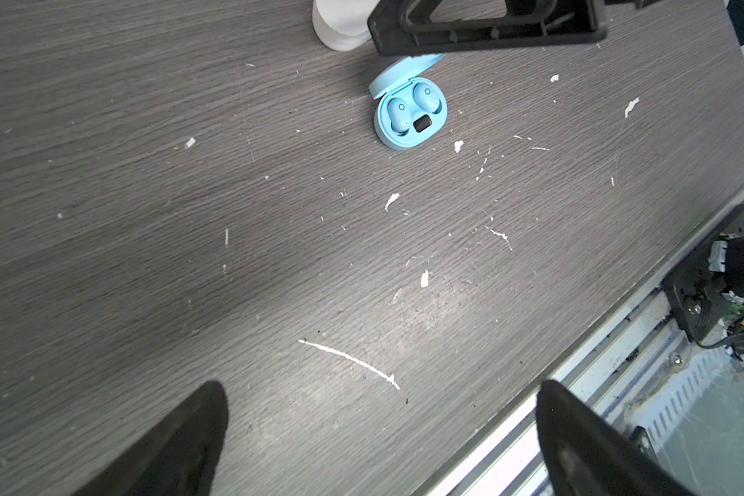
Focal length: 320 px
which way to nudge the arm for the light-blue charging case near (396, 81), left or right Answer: Right
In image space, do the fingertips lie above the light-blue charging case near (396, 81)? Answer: No
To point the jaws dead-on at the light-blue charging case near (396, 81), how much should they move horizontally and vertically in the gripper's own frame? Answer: Right by 1.5 cm and up by 6.7 cm
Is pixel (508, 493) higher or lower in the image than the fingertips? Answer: Lower
